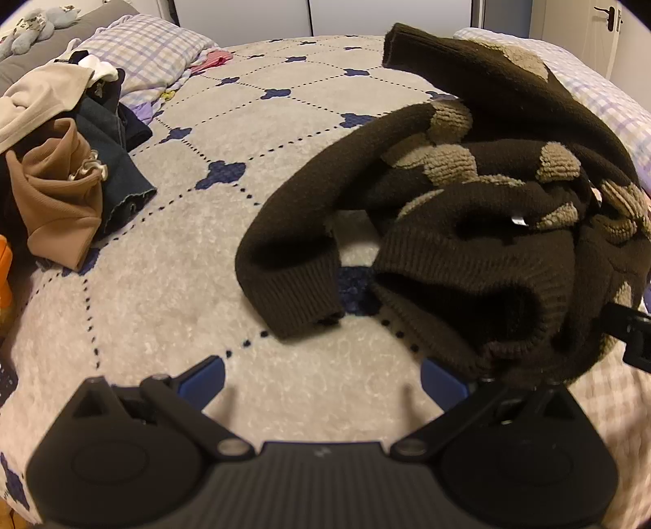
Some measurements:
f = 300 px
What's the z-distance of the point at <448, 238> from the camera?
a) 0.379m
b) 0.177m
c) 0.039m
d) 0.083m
b
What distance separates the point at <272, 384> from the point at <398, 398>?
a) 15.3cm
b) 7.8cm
b
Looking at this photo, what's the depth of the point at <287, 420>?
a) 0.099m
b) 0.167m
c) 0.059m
b
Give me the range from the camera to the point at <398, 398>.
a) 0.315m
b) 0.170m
b
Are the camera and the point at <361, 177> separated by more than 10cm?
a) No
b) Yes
b
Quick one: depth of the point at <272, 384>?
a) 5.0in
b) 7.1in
b
